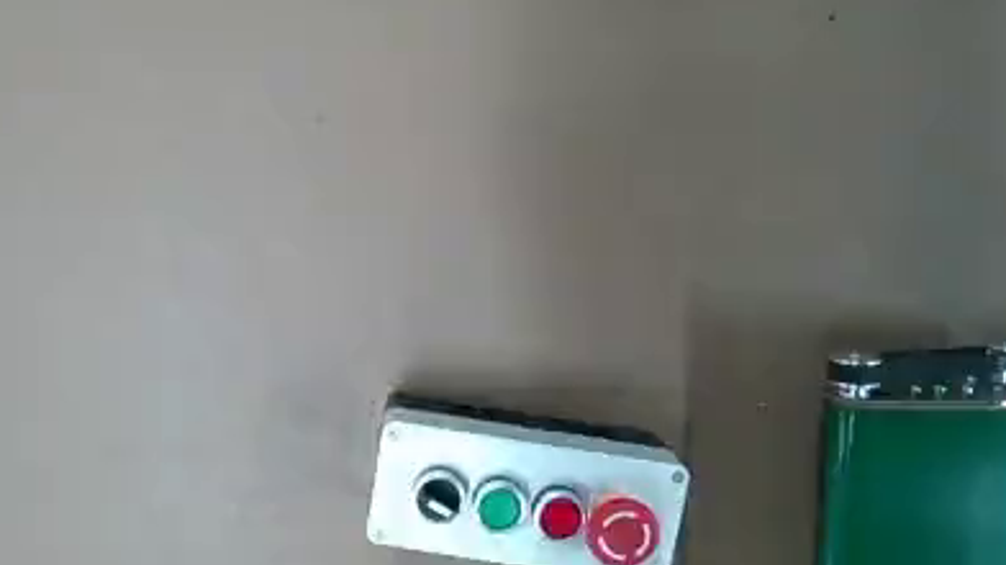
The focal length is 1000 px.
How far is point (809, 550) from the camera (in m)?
0.619
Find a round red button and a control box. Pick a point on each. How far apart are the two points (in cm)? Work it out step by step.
Round red button: pixel (624, 530), depth ≈ 52.7 cm
Control box: pixel (476, 484), depth ≈ 54.5 cm
Difference across the image ≈ 8.1 cm
Depth difference = 54.5 − 52.7 = 1.8 cm
Straight-line distance = √(difference across the image² + depth difference²) = √(8.1² + 1.8²) = 8.3 cm
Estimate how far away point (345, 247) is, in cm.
59.4
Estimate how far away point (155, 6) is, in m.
0.573
